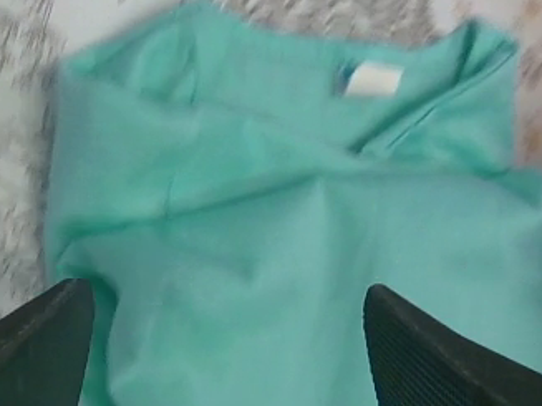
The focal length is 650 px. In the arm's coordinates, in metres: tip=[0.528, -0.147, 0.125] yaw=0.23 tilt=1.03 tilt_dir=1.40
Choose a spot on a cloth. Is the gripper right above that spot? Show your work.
Cloth: pixel (236, 196)
Where the gripper would land: (111, 281)
Error right in the image ≈ 0.058 m
Error up in the image ≈ 0.030 m
Image right, in the arm's axes = (cos(yaw), sin(yaw)) = (cos(0.23), sin(0.23)) = (0.974, 0.228)
Image up, in the arm's axes = (-sin(yaw), cos(yaw)) = (-0.228, 0.974)
Move = error right × image right + error up × image up = 0.058 × (0.974, 0.228) + 0.030 × (-0.228, 0.974) = (0.050, 0.042) m
New position = tip + move = (0.528, -0.147) + (0.050, 0.042) = (0.578, -0.105) m
Length of the move = √(0.050² + 0.042²) = 0.065 m
Lined up (within 0.02 m)? 0.065 ≥ 0.02, so no
